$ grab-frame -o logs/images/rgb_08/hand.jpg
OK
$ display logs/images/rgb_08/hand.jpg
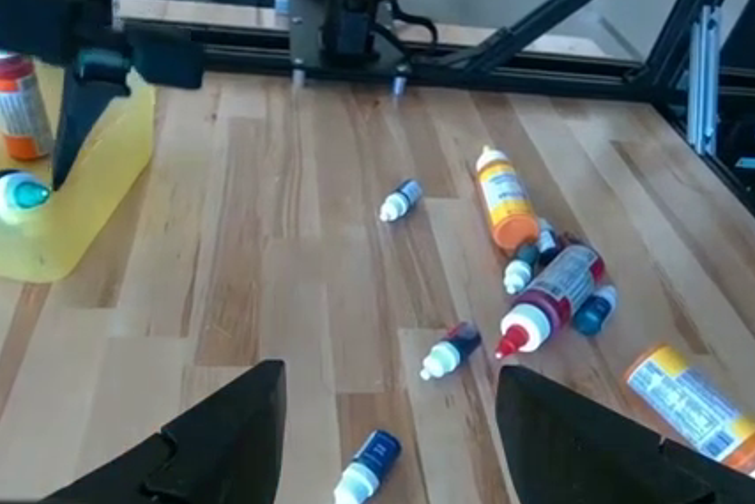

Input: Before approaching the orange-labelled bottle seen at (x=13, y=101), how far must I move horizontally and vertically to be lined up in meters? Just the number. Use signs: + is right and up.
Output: (-0.255, 0.045)
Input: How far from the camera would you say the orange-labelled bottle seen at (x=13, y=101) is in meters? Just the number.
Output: 0.411
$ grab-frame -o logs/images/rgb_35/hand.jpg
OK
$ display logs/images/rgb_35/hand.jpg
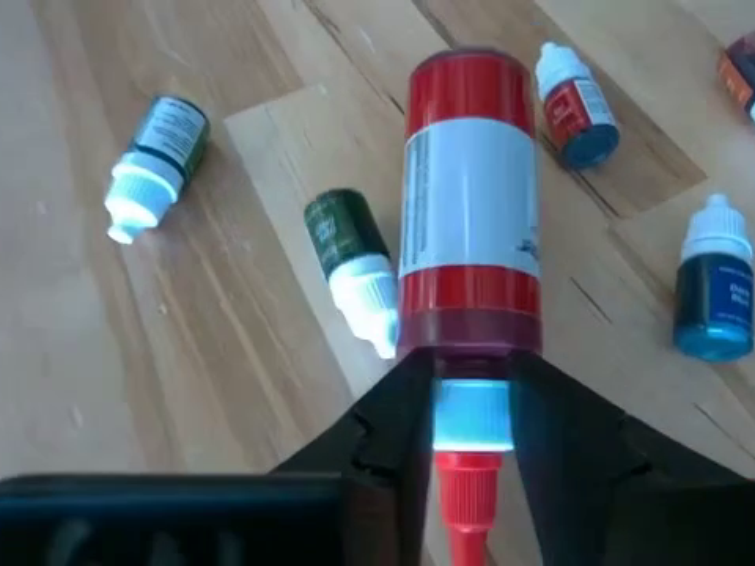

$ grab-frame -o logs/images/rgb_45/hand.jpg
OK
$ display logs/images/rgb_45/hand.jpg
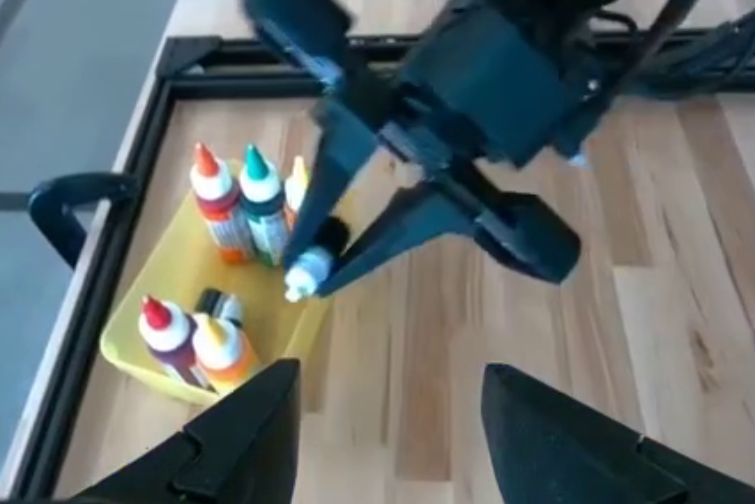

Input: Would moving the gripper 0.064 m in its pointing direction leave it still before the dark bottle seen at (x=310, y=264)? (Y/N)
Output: Y
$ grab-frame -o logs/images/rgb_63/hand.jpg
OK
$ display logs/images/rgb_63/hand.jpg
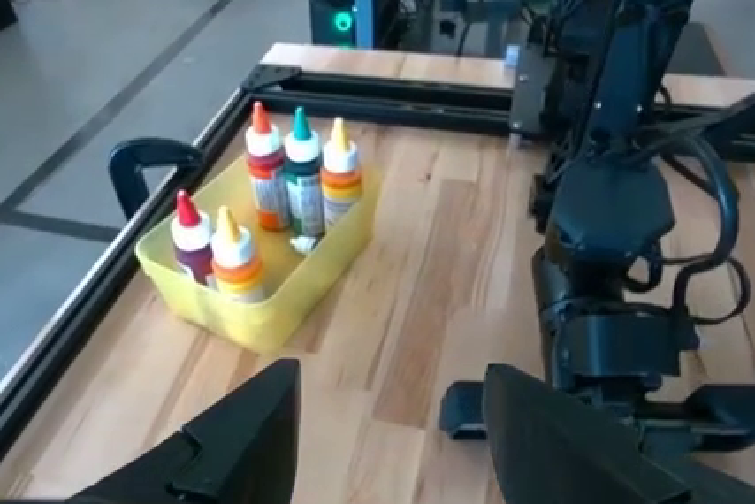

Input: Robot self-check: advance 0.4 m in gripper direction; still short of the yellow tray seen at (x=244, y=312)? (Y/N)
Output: N
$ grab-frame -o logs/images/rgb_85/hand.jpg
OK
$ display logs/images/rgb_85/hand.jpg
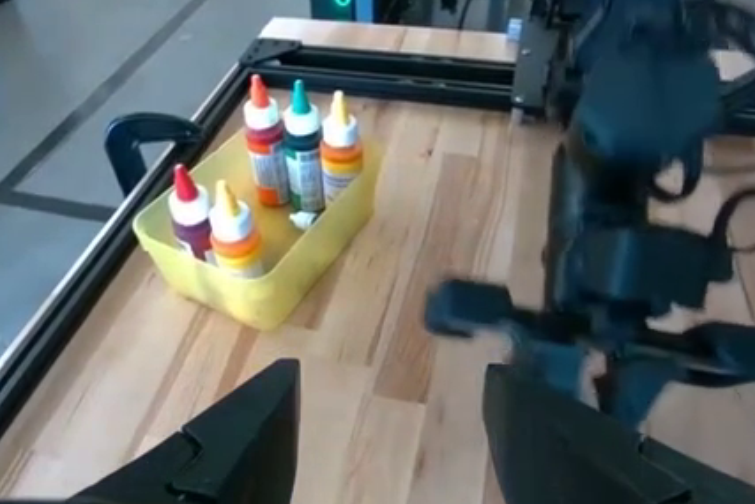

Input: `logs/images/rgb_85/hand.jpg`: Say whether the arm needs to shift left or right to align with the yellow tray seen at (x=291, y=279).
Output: left
